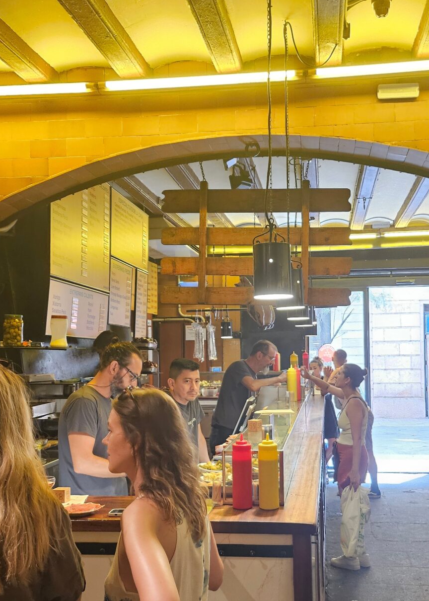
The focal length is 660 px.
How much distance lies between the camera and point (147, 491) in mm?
1619

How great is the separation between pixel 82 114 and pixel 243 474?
10.3ft

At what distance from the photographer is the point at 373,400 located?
15909mm

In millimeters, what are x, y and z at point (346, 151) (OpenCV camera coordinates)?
(940, -1051, 4777)

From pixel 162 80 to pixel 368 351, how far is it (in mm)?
7644

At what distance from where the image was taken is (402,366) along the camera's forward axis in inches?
602

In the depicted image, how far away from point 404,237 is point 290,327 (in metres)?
2.43

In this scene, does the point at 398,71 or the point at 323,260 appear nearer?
the point at 398,71

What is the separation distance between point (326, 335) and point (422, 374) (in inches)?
139

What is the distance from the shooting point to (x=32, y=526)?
146 cm

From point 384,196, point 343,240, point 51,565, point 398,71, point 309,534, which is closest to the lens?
point 51,565

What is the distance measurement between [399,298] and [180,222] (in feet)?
24.0

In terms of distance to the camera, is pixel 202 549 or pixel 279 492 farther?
pixel 279 492

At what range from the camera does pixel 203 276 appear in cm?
585

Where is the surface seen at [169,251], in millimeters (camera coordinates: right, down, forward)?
(-796, -850, 11765)

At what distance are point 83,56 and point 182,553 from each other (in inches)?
144

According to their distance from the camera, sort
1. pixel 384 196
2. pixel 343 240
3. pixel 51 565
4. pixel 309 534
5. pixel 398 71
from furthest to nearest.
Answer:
1. pixel 384 196
2. pixel 343 240
3. pixel 398 71
4. pixel 309 534
5. pixel 51 565

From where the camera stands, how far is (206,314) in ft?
36.6

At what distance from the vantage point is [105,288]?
7.10 m

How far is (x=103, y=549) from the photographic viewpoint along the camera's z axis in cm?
249

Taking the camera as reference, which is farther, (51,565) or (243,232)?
(243,232)

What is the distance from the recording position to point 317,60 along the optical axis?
4.29 m

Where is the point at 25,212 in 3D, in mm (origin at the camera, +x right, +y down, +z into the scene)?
(-1450, -666, 5157)
